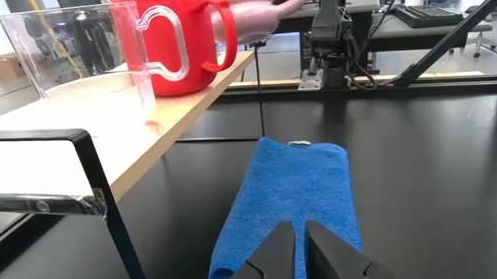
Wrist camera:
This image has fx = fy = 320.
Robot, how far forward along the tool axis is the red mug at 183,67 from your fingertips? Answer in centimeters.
About 13 centimeters along the axis.
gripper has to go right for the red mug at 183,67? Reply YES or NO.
NO
